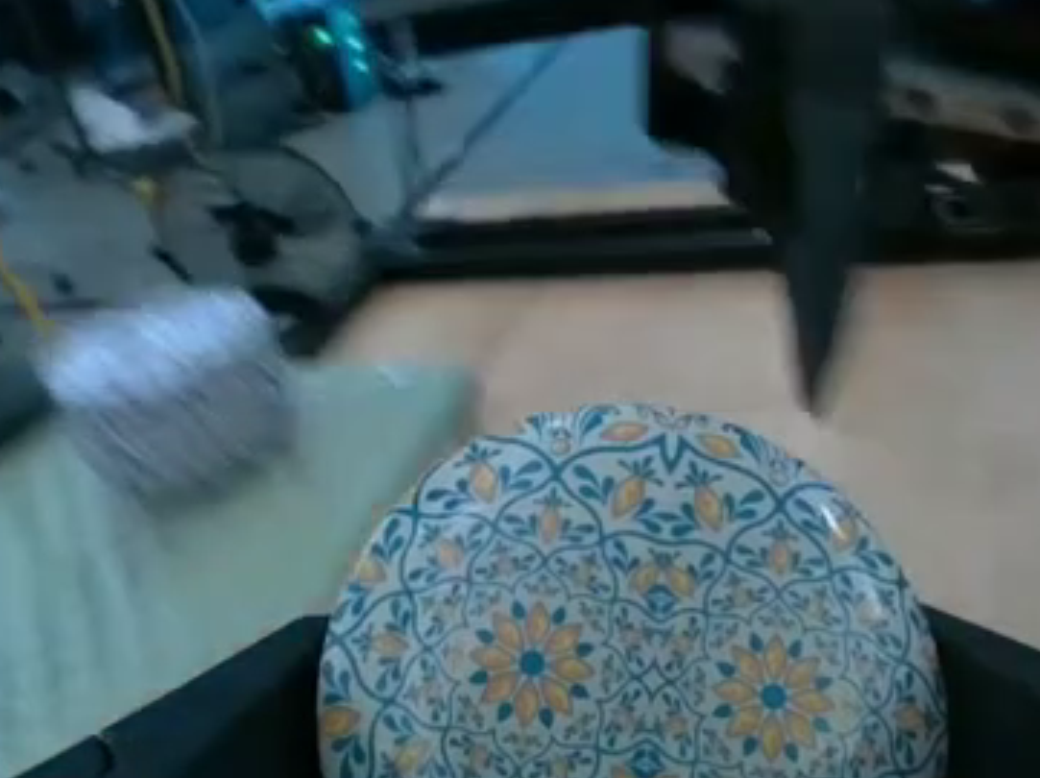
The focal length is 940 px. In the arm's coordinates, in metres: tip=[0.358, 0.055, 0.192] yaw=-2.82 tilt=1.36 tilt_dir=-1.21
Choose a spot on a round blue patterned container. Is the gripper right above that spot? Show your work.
Round blue patterned container: at (635, 698)
Where the gripper would land: (604, 641)
Error right in the picture ≈ 0.003 m
Error up in the picture ≈ -0.021 m
Picture right, in the arm's axes = (cos(yaw), sin(yaw)) = (cos(-2.82), sin(-2.82)) = (-0.949, -0.316)
Picture up, in the arm's axes = (-sin(yaw), cos(yaw)) = (0.316, -0.949)
Move = error right × picture right + error up × picture up = 0.003 × (-0.949, -0.316) + (-0.021) × (0.316, -0.949) = (-0.009, 0.019) m
New position = tip + move = (0.358, 0.055) + (-0.009, 0.019) = (0.349, 0.074) m
Distance to move = √((-0.009)² + 0.019²) = 0.021 m
Lined up (within 0.02 m)? 0.021 ≥ 0.02, so no
